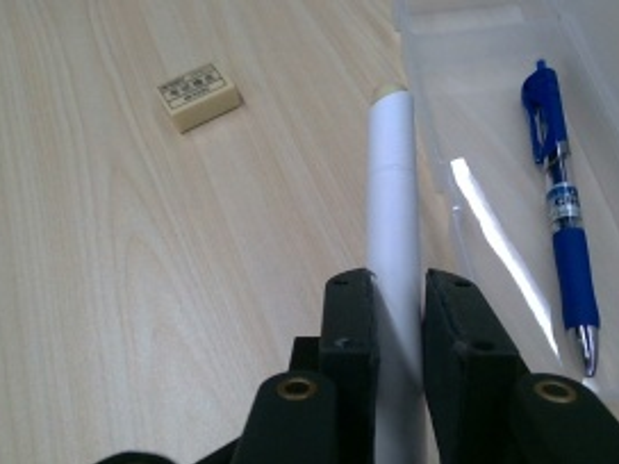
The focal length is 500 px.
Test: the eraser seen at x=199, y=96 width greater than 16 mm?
yes
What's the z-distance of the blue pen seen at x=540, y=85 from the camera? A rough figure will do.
219 mm
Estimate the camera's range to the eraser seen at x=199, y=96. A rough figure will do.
223 mm
